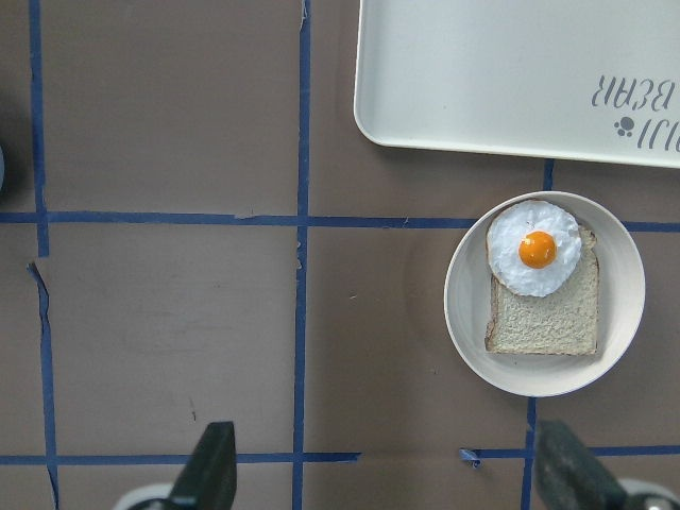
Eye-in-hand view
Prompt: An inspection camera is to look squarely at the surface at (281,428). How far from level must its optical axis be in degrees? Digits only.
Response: 90

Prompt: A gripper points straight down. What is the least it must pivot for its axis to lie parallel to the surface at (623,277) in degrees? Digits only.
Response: 49

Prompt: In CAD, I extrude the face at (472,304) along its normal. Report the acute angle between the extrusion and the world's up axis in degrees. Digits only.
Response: 12

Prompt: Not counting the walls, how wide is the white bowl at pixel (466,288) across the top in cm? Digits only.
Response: 19

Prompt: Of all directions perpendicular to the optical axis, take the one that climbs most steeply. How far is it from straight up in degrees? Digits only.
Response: 83

